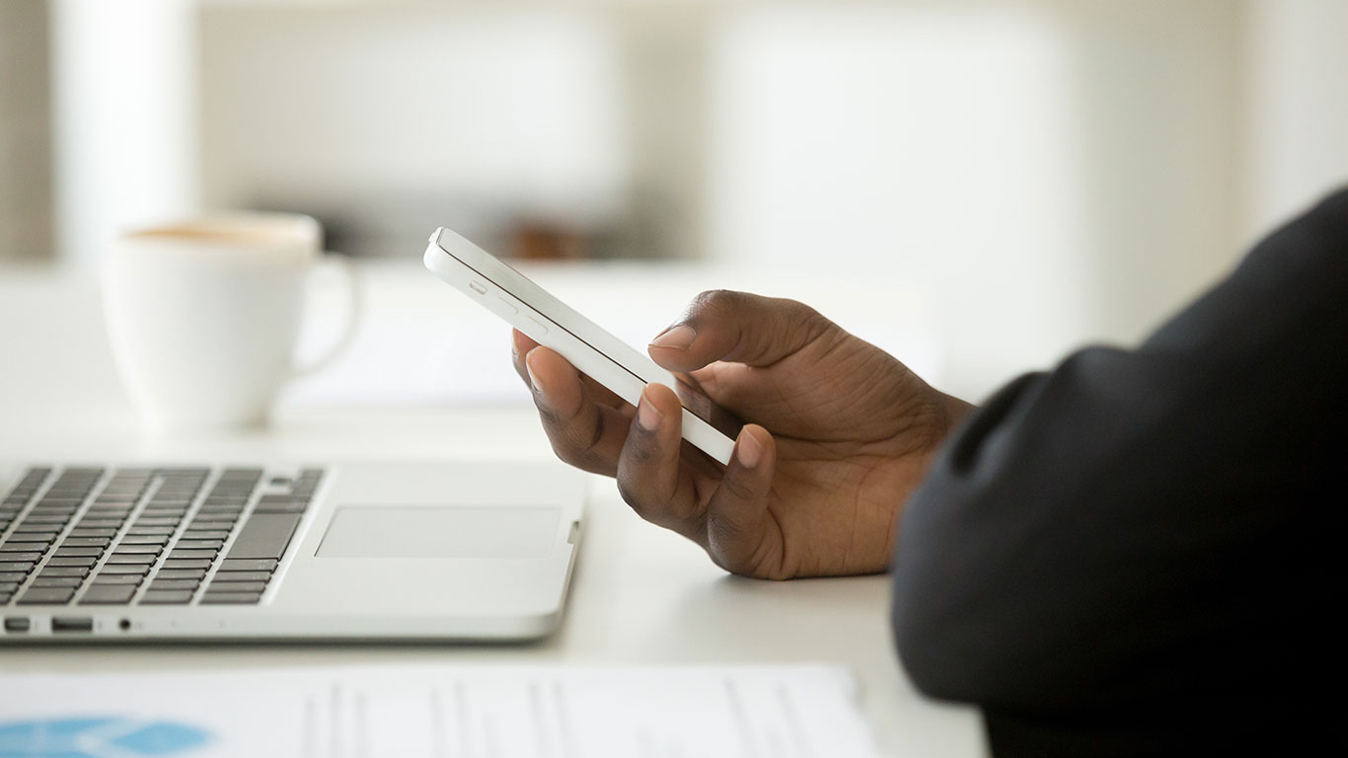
Find the distance between the white coffee mug and the camera. No need to be exact. Spell it out. Answer: thirty-four inches
Find the distance between the white smartphone and the camera. No need to be exact. Spell it out. Answer: twenty-five inches
Find the distance between the surface at [256, 400] and the camera. No need to be exact. Spell it out. Answer: thirty-five inches
Find the distance between the surface at [1079, 399] and the camera. No need to be exact. Spell it out. Answer: twenty-two inches
Find the distance between the surface at [261, 607] and the camera. No need to be exact. Spell it out. Answer: twenty-three inches
Find the distance between the surface at [1346, 564] and the camera. No need to be exact. Spell it out. Answer: twenty-one inches
What's the length of the vector from the white smartphone near [575, 338] to the white coffee mug near [213, 316]? No need to be exact. Spell it out. Answer: eleven inches
